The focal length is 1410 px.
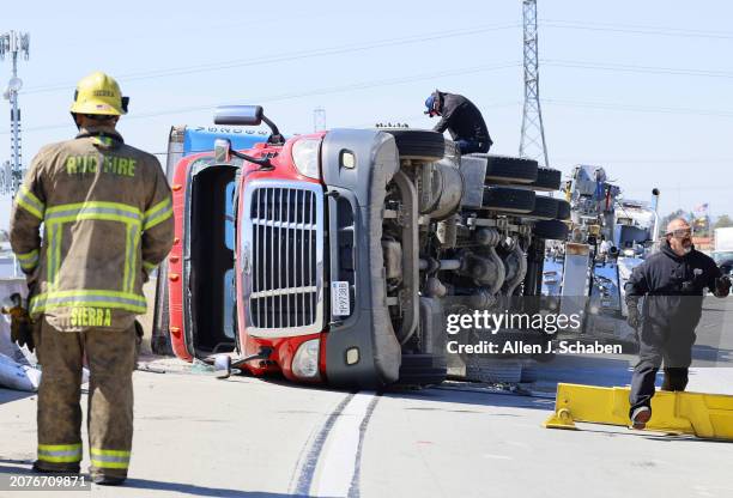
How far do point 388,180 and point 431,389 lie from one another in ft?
7.29

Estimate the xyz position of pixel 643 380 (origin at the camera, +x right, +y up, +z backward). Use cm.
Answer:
(202, -95, -1025)

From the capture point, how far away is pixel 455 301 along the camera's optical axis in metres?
14.6

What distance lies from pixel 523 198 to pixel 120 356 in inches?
376

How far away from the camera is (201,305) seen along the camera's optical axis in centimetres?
1326

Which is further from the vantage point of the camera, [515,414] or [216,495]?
[515,414]

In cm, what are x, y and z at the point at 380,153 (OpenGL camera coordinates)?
(11, 78, -1155)

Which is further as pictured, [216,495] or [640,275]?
[640,275]

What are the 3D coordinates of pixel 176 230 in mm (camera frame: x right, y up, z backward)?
(-1698, 166, -12602)

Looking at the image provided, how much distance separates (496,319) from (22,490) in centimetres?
999

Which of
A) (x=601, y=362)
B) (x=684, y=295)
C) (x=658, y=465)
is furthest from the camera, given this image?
(x=601, y=362)

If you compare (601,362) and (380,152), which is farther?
(601,362)

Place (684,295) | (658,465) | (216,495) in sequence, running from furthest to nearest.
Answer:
1. (684,295)
2. (658,465)
3. (216,495)

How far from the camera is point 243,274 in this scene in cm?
1194

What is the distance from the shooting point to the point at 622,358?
63.1 ft

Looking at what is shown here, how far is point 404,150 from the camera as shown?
12195mm

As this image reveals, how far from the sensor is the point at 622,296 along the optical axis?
74.2 ft

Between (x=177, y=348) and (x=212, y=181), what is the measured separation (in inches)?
64.1

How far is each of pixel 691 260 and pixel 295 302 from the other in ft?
10.7

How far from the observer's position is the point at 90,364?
6.35 meters

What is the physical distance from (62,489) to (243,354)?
19.9ft

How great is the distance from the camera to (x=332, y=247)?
37.6 ft

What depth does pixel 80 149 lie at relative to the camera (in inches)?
249
